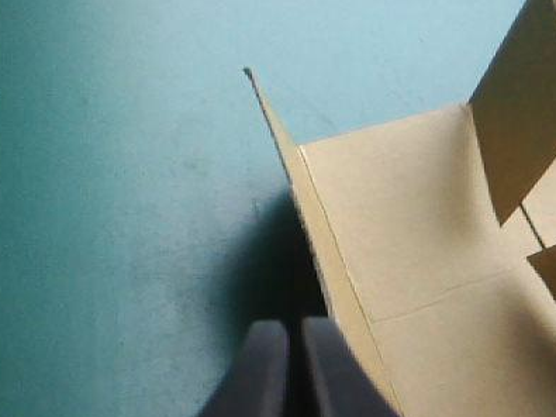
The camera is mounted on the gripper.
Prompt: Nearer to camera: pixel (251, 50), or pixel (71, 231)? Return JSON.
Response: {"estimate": "pixel (71, 231)"}

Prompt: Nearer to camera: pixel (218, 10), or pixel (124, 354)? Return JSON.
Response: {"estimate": "pixel (124, 354)"}

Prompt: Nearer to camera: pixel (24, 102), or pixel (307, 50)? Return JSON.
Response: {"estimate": "pixel (24, 102)"}

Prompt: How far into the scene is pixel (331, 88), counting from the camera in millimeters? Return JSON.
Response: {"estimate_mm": 461}

